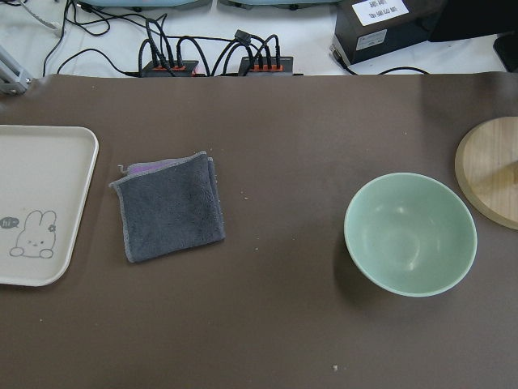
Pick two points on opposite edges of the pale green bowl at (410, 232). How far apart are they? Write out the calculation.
Real size ≈ 13.4 cm
Edges: (349, 204), (471, 265)
Size in pixels = √((471 - 349)² + (265 - 204)²) = 136 px
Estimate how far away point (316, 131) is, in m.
0.508
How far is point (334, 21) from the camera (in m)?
0.703
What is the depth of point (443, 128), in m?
0.493
